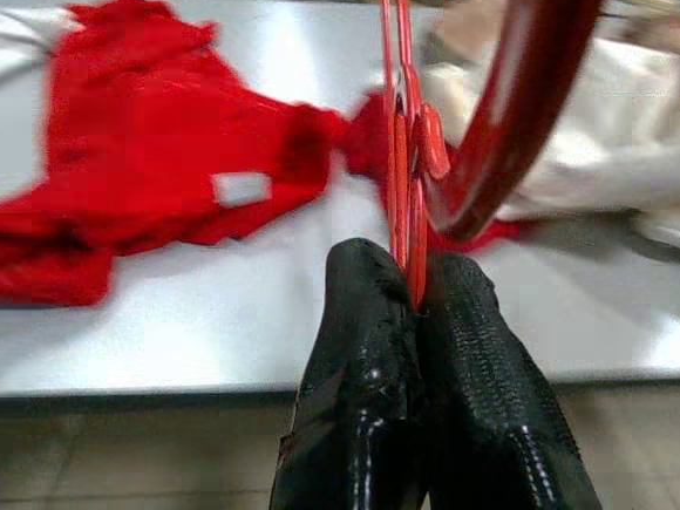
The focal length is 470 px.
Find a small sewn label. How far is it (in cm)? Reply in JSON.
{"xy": [240, 188], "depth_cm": 27.1}
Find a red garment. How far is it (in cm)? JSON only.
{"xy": [151, 116], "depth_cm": 32.4}
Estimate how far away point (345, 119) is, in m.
0.423
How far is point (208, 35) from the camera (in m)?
0.561
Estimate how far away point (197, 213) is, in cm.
26.2
